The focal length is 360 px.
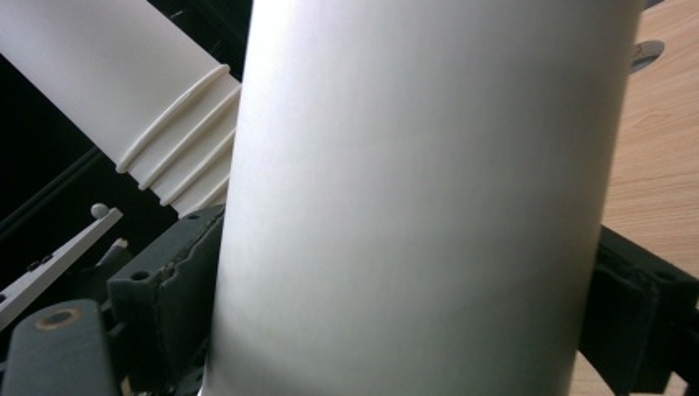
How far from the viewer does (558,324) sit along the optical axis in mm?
60

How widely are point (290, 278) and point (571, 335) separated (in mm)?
52

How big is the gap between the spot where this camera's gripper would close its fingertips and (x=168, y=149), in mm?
122

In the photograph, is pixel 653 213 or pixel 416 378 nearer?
pixel 416 378

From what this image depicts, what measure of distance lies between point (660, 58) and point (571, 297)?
35.9 cm

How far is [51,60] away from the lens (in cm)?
17.3

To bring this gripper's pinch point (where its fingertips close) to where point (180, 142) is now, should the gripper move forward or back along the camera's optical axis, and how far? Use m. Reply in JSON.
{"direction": "forward", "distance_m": 0.063}

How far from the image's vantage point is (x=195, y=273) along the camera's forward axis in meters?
0.073

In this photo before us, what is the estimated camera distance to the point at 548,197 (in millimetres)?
53

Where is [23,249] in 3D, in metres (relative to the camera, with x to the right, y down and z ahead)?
(-0.940, 0.148, 1.030)

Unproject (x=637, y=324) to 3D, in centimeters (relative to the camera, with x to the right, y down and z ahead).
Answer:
(5.2, 2.2, 6.4)

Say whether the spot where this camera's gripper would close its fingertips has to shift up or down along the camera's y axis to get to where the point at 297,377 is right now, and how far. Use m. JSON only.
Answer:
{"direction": "down", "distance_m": 0.022}

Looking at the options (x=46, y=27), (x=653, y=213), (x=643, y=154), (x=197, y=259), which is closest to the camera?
(x=197, y=259)

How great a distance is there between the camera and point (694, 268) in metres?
0.185

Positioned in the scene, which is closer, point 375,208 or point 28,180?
point 375,208

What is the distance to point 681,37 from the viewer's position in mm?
301

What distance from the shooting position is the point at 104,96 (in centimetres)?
17.4

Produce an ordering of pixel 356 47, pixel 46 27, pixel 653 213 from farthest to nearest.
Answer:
pixel 653 213
pixel 46 27
pixel 356 47

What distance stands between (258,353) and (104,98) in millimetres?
171

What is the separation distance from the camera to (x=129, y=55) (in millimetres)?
174

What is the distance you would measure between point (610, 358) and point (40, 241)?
4.545ft

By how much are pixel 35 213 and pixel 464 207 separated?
54.21 inches

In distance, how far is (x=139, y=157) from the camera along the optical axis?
0.181 m

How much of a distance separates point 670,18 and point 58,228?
4.691ft

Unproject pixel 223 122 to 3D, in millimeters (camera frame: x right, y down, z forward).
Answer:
(-64, -39, 184)

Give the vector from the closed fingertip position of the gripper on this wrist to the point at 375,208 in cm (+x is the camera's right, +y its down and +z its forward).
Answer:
(-0.5, -0.7, -6.0)

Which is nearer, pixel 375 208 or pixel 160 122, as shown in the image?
pixel 375 208
